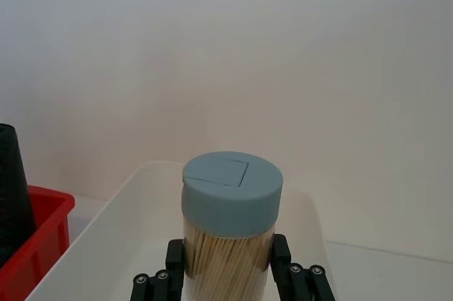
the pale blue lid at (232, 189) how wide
4.2 centimetres

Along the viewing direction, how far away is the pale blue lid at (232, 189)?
12.9 centimetres

